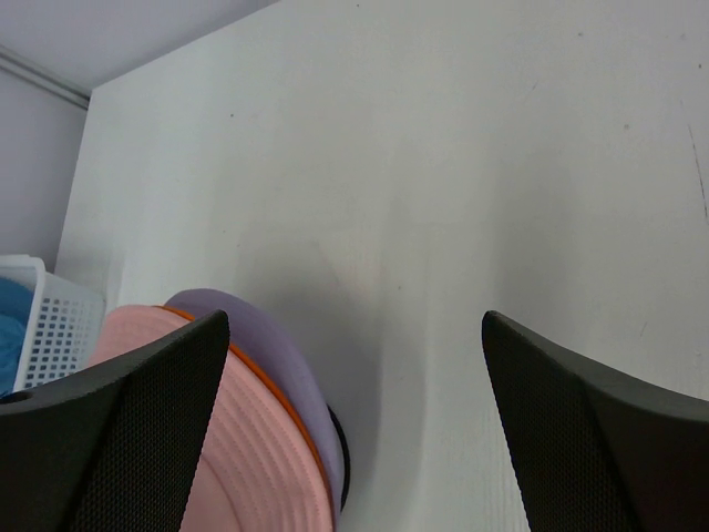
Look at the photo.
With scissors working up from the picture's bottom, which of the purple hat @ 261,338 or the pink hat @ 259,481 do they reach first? the pink hat
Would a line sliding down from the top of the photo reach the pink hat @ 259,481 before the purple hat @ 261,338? no
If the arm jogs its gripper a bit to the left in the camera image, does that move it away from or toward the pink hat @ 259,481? toward
